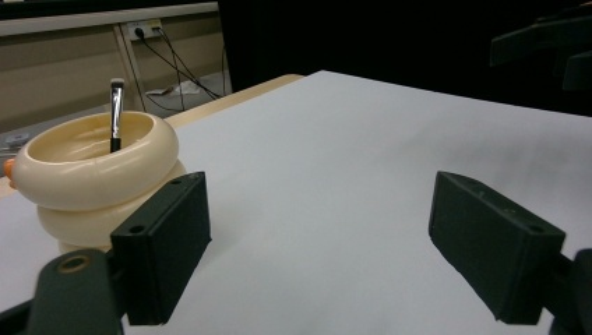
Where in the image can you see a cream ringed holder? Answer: <94, 176>
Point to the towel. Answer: Not in this picture
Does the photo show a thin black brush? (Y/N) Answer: Y
